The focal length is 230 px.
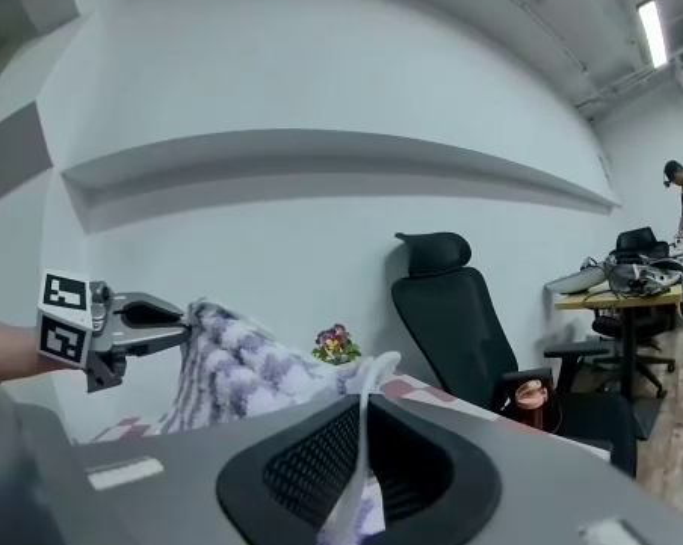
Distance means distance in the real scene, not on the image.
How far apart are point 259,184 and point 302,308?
0.427m

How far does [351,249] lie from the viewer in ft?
2.534

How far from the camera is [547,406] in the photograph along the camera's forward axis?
45.9cm

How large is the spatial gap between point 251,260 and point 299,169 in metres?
0.353

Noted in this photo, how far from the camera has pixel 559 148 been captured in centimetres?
124.4

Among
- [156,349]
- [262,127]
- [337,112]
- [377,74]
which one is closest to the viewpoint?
[156,349]

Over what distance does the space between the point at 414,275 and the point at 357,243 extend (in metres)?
0.228

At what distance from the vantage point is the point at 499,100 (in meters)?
1.028

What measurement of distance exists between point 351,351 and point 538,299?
125.8cm

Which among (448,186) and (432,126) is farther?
(448,186)

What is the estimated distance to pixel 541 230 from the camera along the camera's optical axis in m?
1.167

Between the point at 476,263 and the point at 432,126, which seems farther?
the point at 476,263

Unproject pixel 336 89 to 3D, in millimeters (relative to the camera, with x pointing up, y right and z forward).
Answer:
(623, -30, 668)

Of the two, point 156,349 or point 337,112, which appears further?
point 337,112

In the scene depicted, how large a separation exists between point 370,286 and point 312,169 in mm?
458

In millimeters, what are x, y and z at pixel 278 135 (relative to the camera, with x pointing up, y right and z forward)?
(405, -190, 617)

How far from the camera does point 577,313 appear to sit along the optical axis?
122.4 cm

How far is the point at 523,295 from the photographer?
3.336 feet

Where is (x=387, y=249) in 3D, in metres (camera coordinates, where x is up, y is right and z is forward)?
(0.083, 0.166, 0.811)

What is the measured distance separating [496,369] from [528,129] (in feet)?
5.022

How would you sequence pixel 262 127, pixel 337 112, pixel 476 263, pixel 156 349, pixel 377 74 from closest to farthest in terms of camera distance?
1. pixel 156 349
2. pixel 262 127
3. pixel 337 112
4. pixel 377 74
5. pixel 476 263

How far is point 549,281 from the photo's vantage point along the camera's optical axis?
1121 mm

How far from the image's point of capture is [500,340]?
0.720 m
